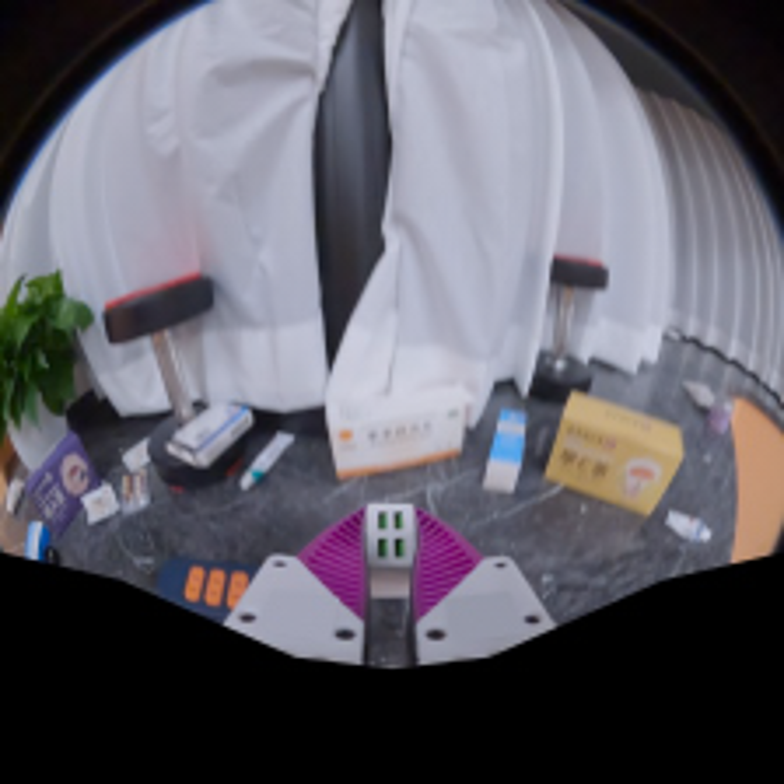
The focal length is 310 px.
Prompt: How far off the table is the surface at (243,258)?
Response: 0.271 metres

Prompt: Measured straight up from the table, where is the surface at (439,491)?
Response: 0.000 metres

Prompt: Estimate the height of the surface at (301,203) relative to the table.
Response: 0.326 metres

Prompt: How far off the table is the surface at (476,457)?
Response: 0.000 metres

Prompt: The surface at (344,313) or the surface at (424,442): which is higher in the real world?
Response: the surface at (344,313)

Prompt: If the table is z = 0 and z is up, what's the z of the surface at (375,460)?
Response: 0.020 metres

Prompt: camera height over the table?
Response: 0.269 metres

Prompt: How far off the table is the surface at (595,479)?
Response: 0.029 metres

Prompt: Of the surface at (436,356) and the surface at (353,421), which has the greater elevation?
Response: the surface at (436,356)

